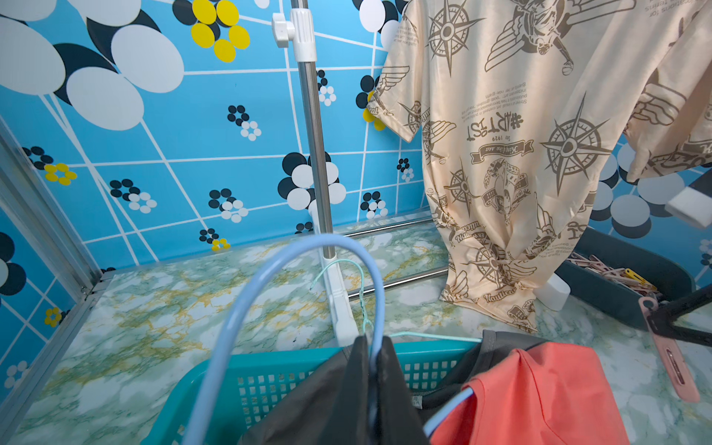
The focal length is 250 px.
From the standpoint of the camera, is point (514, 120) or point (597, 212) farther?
point (597, 212)

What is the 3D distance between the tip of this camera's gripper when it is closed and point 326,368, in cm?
20.0

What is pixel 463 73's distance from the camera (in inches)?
17.23

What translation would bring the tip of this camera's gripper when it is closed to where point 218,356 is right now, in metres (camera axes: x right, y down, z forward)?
(-0.036, -0.017, -0.035)

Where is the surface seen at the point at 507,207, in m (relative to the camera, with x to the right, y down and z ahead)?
(0.255, -0.003, 0.455)

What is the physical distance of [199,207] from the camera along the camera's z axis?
0.544 m

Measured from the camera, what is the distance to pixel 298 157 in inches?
22.75

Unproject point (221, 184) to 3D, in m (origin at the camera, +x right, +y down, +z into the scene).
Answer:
(-0.319, -0.050, 0.541)

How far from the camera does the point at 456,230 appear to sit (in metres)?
0.524

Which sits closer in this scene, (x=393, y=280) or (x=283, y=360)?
(x=283, y=360)

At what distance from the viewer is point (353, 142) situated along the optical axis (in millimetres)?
608

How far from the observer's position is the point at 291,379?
10.77 inches

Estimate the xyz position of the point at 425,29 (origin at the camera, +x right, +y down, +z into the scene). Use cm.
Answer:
(10.8, -31.7, 46.9)

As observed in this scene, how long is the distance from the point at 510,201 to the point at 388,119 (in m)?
0.296

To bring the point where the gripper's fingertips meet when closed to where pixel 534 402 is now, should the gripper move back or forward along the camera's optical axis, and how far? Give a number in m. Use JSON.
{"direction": "forward", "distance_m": 0.113}

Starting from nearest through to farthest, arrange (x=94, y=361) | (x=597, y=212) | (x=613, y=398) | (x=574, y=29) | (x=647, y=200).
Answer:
(x=613, y=398) < (x=574, y=29) < (x=94, y=361) < (x=647, y=200) < (x=597, y=212)

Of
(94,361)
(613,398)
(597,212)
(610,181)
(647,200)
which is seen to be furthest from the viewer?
(597,212)

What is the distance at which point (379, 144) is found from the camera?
25.02 inches

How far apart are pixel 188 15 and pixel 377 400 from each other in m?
0.567

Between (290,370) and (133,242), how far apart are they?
1.627 feet

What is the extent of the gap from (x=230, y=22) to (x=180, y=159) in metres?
0.256

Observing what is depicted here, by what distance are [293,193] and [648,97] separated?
60.5cm

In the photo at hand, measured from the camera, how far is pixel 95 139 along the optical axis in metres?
0.431

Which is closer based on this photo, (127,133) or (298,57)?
(298,57)

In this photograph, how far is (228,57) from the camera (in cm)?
44.9

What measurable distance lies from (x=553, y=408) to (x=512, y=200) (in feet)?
1.026

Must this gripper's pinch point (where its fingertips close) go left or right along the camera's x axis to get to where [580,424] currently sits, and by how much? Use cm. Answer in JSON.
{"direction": "right", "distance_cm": 17.4}
